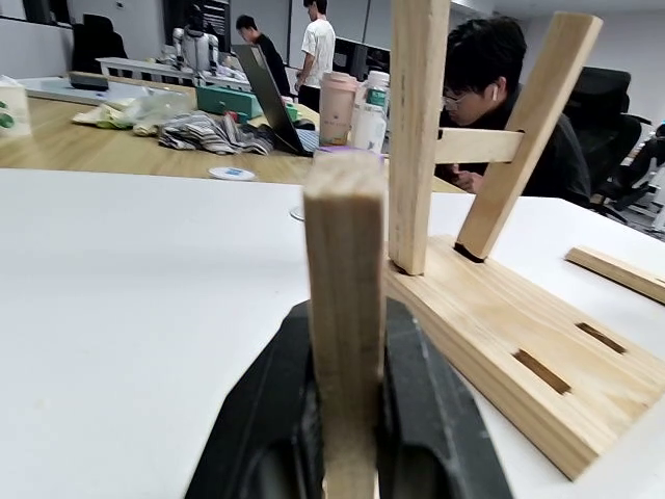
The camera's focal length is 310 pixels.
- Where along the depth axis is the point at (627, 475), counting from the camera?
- 176 mm
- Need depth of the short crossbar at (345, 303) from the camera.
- 56 mm
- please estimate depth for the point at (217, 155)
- 677 mm
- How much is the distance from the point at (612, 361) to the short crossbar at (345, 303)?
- 262 mm
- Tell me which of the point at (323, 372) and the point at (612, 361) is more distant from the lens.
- the point at (612, 361)
